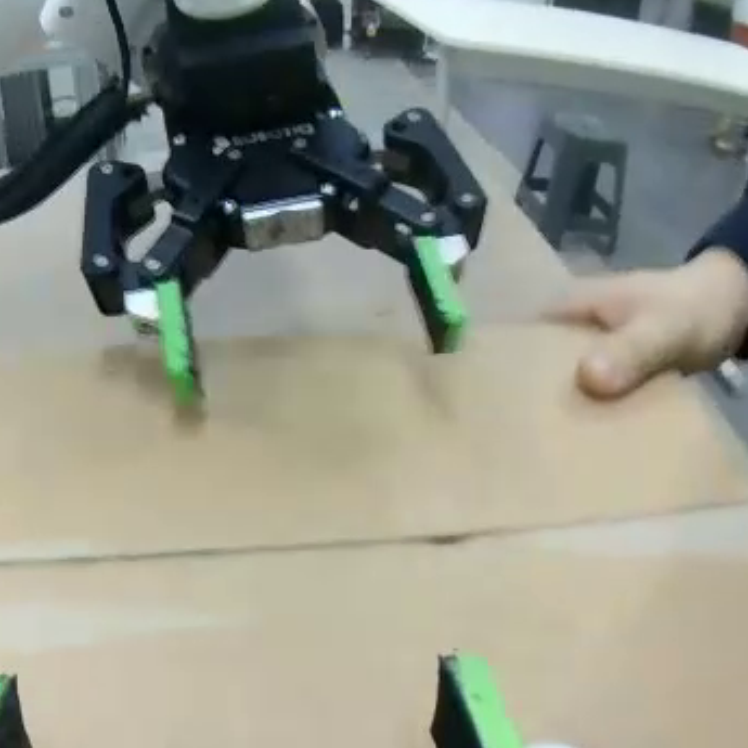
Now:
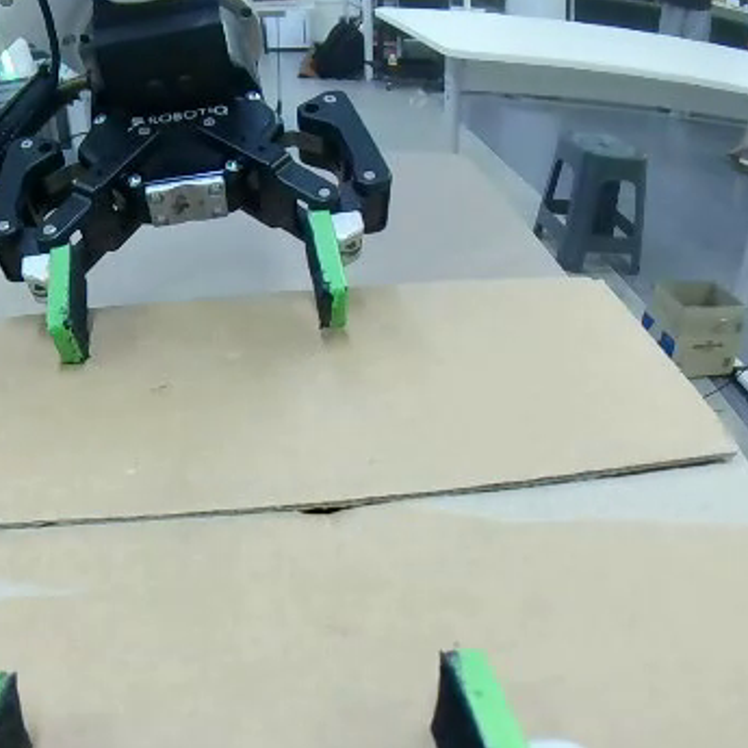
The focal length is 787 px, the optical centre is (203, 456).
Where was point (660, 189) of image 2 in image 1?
[638, 171]
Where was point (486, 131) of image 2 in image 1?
[467, 106]
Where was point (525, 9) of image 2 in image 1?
out of view
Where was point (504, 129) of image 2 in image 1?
[485, 105]
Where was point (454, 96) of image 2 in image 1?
[445, 79]
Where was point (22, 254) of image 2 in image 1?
[123, 289]
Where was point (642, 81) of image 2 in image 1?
[635, 75]
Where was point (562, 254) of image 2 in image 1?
[541, 233]
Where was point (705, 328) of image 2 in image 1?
hidden
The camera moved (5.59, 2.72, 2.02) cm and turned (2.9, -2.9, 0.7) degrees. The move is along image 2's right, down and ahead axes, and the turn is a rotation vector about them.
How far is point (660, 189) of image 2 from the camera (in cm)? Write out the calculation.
Same point in image 1: (638, 171)
Lens distortion: too large to triangulate
Depth ≈ 280.0 cm
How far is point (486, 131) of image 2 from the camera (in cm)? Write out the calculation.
Same point in image 1: (467, 106)
Lens distortion: too large to triangulate
Depth ≈ 334.7 cm
